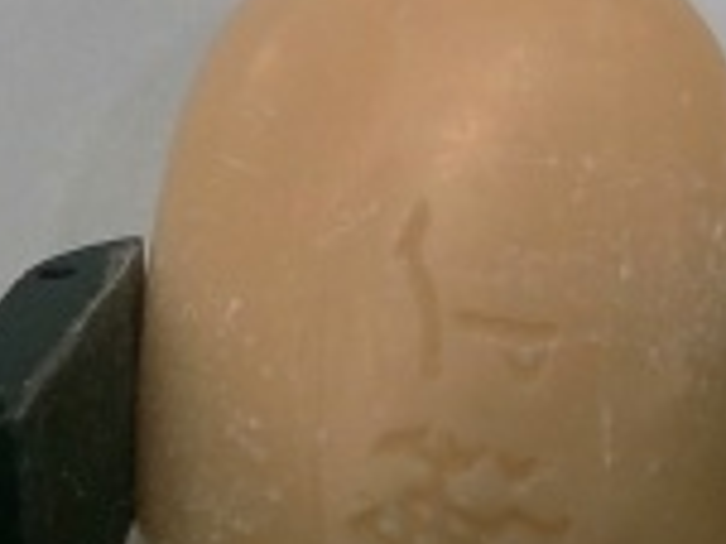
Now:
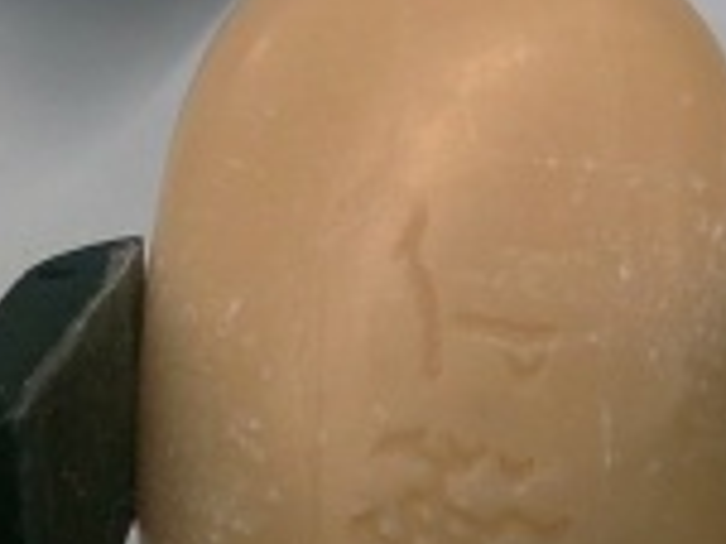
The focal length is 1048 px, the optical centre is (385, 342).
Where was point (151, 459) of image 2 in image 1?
on the gripper
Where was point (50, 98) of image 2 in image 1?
out of view
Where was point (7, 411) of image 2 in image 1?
on the gripper
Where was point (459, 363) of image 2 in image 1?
moved
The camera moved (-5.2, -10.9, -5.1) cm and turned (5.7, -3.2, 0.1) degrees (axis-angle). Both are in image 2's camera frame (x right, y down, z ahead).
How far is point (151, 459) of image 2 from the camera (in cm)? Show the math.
Match in image 1: it moves with the camera, so can't triangulate
Estimated depth ≈ 8.9 cm
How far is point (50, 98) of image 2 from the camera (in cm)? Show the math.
Match in image 1: out of view, so can't triangulate
Estimated depth ≈ 20.3 cm
